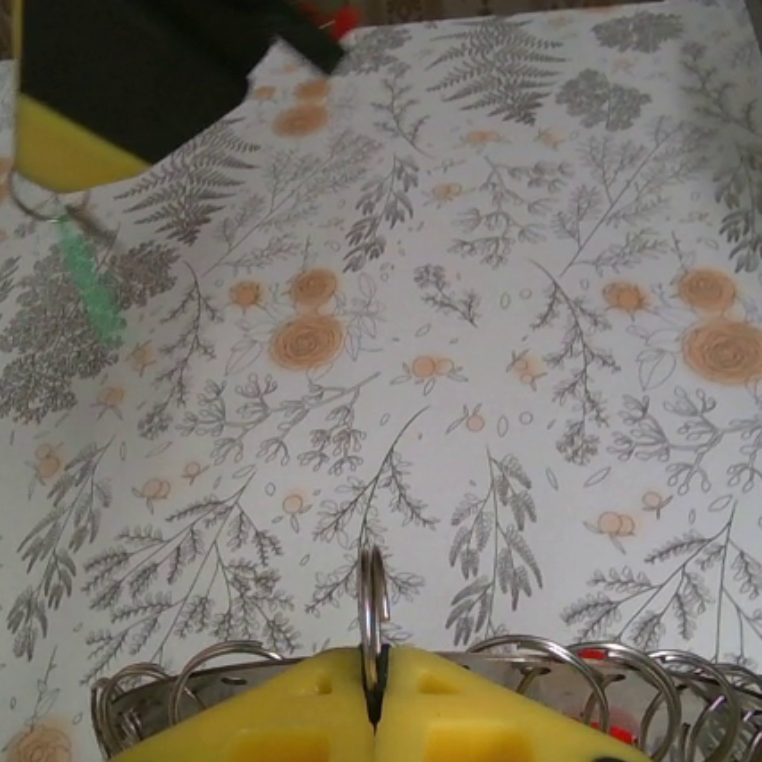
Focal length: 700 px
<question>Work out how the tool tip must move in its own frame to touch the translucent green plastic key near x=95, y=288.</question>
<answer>16.3 centimeters left / 3.4 centimeters down / 34.4 centimeters forward</answer>
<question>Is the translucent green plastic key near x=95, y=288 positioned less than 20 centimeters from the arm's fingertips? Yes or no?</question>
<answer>No</answer>
